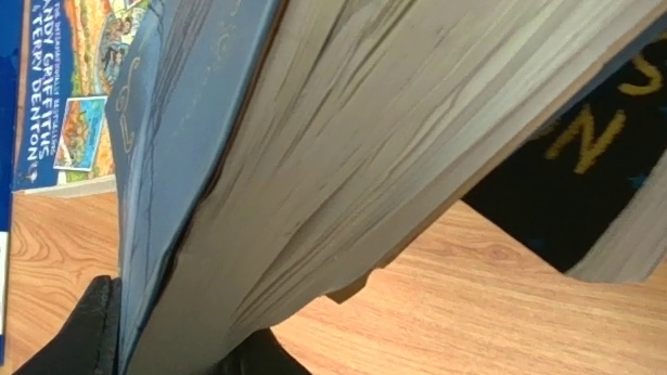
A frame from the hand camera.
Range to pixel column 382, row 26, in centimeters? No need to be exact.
About 9 centimeters
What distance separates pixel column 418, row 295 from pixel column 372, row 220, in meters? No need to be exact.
About 0.15 meters
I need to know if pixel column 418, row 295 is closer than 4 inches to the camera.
No
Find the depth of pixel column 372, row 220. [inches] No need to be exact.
About 4 inches
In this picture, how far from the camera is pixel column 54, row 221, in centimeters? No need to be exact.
About 41 centimeters
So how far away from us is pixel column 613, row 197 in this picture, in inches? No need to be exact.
About 5 inches
